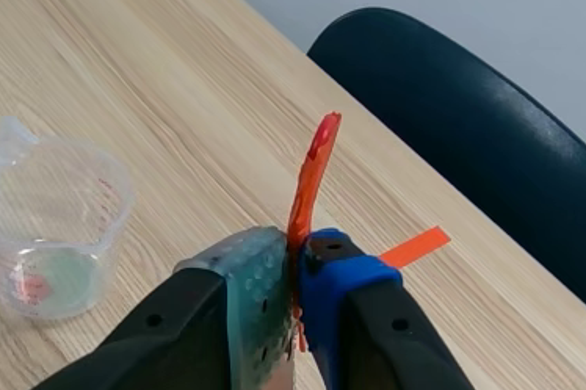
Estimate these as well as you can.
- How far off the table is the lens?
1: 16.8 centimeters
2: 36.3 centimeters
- 2: 36.3 centimeters
